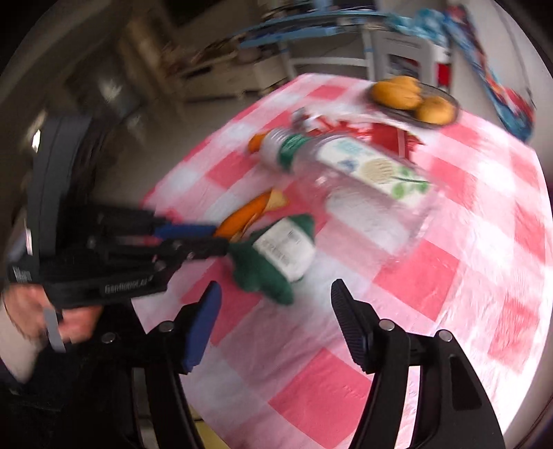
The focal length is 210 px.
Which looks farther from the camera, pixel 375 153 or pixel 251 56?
pixel 251 56

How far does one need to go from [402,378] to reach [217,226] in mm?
185

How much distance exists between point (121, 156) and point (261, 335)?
2794 mm

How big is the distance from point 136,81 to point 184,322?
5.056 meters

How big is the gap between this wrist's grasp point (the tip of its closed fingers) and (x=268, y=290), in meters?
0.018

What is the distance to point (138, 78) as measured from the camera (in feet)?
8.951

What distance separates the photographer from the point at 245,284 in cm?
14.4

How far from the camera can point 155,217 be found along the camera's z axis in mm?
160

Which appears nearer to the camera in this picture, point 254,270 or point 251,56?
point 254,270

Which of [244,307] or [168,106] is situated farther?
[168,106]

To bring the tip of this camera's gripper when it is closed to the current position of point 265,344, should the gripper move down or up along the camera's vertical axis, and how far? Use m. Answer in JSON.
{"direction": "down", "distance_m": 0.043}

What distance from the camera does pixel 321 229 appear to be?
17.1 centimetres

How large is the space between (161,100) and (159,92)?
1.178 ft

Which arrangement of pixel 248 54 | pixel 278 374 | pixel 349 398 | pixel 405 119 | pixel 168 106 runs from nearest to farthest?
pixel 349 398, pixel 278 374, pixel 405 119, pixel 248 54, pixel 168 106

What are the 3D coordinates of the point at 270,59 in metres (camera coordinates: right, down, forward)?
(-0.044, -1.191, 1.105)

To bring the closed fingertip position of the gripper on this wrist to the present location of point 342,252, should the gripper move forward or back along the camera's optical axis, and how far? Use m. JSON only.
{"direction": "forward", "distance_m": 0.026}

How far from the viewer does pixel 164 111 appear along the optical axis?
7.554 ft

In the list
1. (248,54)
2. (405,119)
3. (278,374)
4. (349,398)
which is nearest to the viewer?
(349,398)

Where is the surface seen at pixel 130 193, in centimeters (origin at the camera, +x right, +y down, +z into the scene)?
(-109.7, -28.8, 129.3)

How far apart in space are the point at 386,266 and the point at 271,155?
0.457ft

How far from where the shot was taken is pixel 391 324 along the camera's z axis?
7.0cm

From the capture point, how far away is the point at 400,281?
0.130m

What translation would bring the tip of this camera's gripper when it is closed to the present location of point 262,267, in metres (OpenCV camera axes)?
(-0.010, -0.013, 0.012)

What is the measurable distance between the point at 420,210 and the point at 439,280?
65 millimetres

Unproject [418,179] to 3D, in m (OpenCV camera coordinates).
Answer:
(0.085, -0.031, 0.104)

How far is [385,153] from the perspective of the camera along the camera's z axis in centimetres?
12.3

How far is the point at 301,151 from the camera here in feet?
0.522
